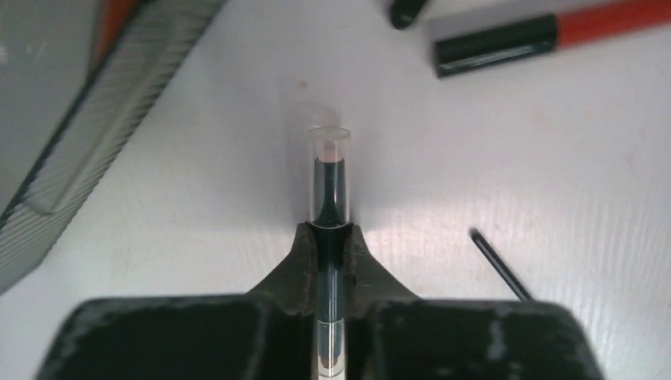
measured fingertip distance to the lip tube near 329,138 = 42 mm
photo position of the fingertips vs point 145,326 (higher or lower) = higher
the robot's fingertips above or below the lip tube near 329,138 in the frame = below
